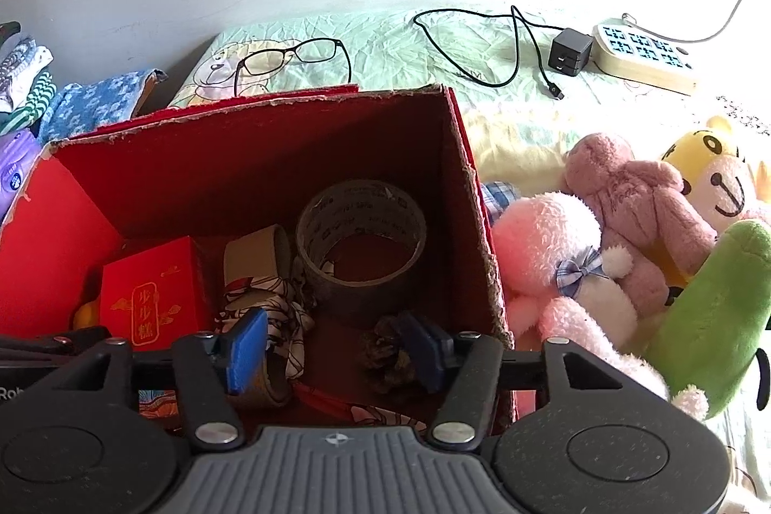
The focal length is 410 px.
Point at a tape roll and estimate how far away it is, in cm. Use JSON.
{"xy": [348, 209], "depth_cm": 29.1}
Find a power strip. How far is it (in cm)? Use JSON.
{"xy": [630, 54], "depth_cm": 39.0}
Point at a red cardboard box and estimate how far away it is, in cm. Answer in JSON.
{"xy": [221, 172], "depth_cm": 27.6}
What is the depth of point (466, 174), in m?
0.17
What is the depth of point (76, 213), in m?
0.28
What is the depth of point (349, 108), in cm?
23.1
